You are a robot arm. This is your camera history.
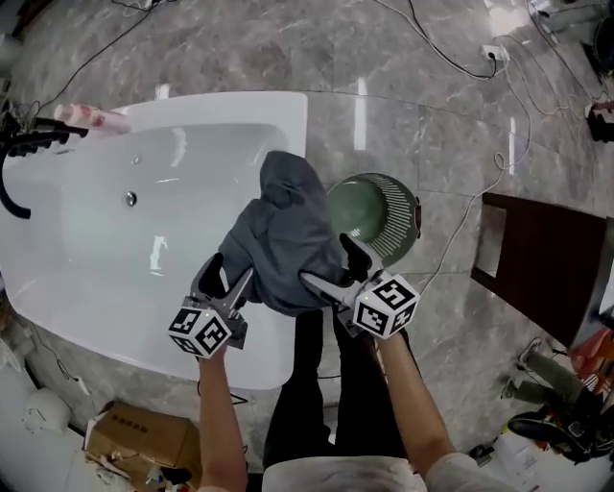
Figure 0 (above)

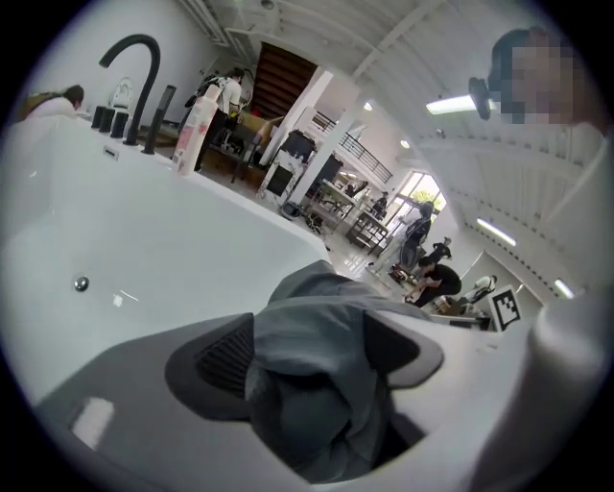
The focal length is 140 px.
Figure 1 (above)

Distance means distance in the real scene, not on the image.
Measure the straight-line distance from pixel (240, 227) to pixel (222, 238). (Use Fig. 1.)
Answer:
4.8 cm
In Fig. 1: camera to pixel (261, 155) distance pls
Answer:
253.4 cm
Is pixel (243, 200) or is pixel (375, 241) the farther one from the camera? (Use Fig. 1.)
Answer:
Pixel (375, 241)
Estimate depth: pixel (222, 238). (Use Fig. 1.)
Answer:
29.2 cm
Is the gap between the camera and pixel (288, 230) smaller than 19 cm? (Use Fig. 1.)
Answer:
No
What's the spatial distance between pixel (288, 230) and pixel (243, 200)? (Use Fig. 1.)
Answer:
13.2 cm
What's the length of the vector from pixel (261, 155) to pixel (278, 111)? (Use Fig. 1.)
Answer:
194.0 cm
